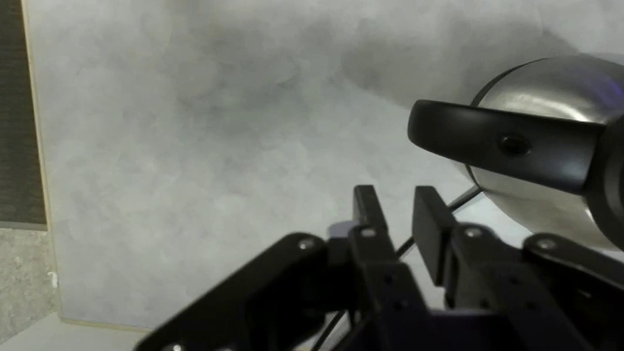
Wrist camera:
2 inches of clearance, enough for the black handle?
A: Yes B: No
A: Yes
